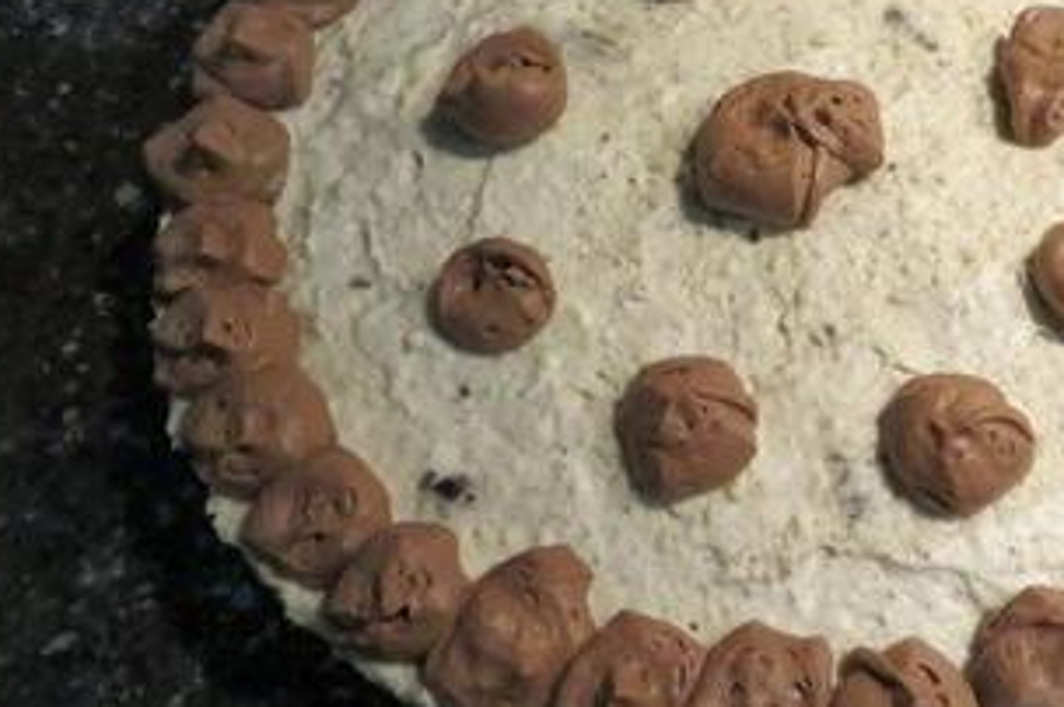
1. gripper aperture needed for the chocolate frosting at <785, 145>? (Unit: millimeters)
About 38 mm, judging by the image.
